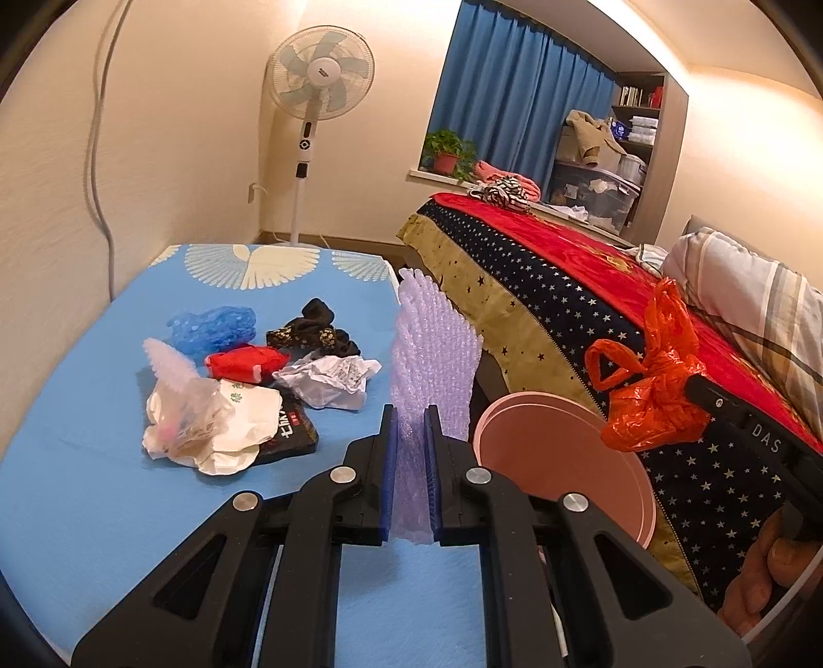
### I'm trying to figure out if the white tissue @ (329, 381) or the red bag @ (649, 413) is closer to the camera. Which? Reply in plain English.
Depth-wise, of the white tissue @ (329, 381) and the red bag @ (649, 413), the nearer is the red bag.

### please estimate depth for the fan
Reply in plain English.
From where the picture was taken, the fan is about 85.5 cm away.

